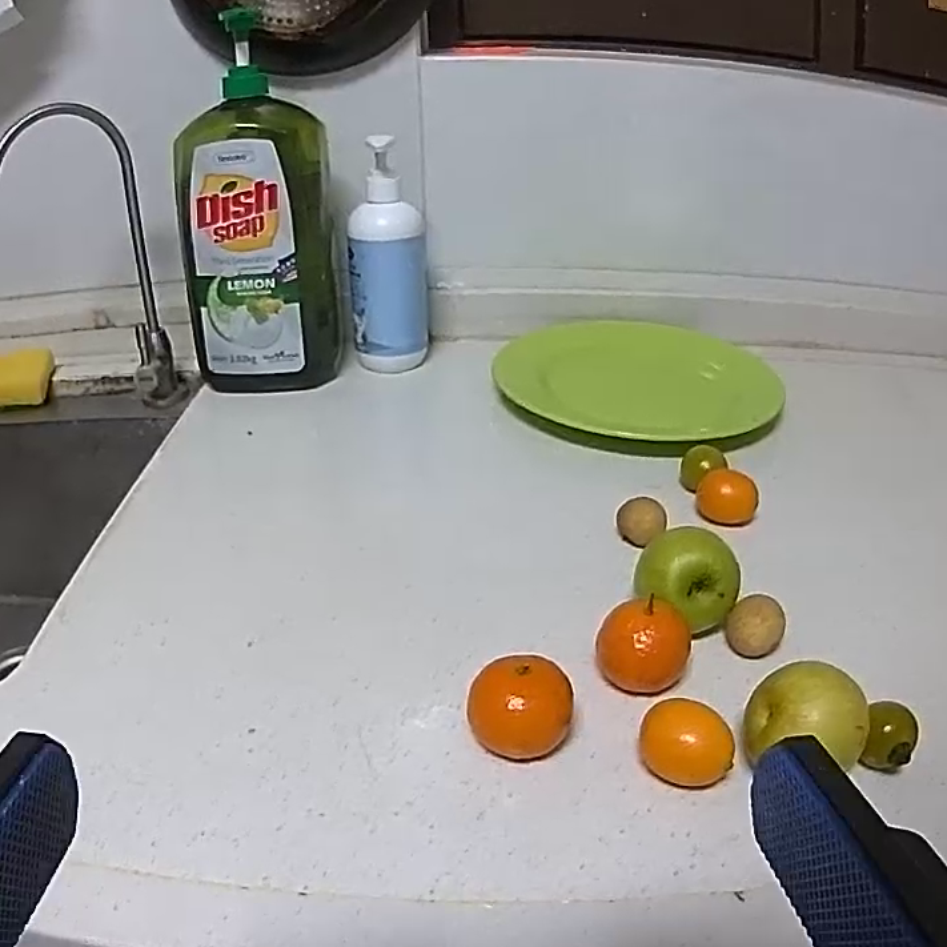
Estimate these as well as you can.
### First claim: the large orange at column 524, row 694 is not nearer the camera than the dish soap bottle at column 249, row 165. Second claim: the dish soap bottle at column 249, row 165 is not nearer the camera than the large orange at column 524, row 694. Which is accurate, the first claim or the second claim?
the second claim

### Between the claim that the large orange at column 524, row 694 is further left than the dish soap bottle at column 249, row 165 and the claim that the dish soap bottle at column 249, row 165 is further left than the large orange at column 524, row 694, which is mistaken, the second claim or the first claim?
the first claim

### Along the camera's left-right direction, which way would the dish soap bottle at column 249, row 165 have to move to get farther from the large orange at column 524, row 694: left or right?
left

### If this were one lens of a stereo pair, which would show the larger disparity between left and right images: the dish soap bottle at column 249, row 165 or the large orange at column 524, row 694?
the large orange

